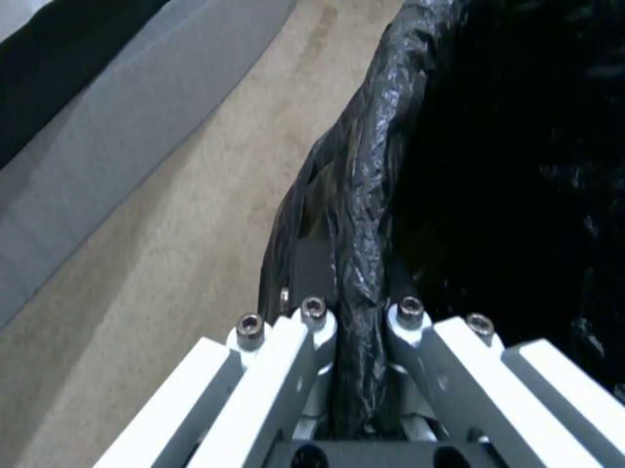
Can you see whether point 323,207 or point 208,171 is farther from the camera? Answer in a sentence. Point 208,171 is deeper.
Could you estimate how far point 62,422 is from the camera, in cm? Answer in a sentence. It's 40.2 centimeters away.
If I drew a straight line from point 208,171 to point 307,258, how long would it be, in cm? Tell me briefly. ~55.0 centimeters
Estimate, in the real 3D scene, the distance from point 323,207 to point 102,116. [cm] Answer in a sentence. The distance is about 47.2 centimeters.
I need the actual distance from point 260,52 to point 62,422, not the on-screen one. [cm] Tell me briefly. Around 67.6 centimeters, point to point.
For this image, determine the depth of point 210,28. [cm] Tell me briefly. 59.7 centimeters from the camera.
